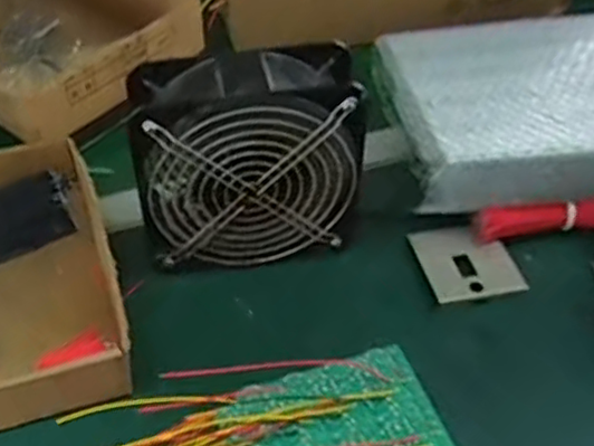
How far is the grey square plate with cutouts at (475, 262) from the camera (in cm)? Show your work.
Endpoints: (407, 236), (528, 289)
Physical size ≈ 9.4 cm
Size in pixels = √((528 - 407)² + (289 - 236)²) = 132 px
Focal length ≈ 750 px
Depth = focal length · physical size / size in pixels = 750 · 9.4 / 132 = 53.4 cm
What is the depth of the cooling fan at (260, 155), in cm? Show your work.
Endpoints: (131, 155), (364, 155)
Physical size ≈ 16.1 cm
Size in pixels = 364 - 131 = 233 px
Depth = focal length · physical size / size in pixels = 750 · 16.1 / 233 = 51.8 cm
